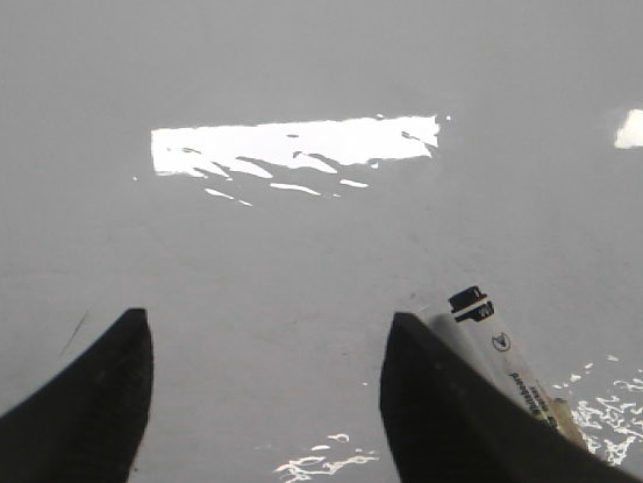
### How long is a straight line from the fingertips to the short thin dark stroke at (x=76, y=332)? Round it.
About 12 centimetres straight-line.

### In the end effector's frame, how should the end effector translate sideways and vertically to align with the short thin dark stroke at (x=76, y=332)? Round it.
Move the gripper 7 centimetres left and 5 centimetres down.

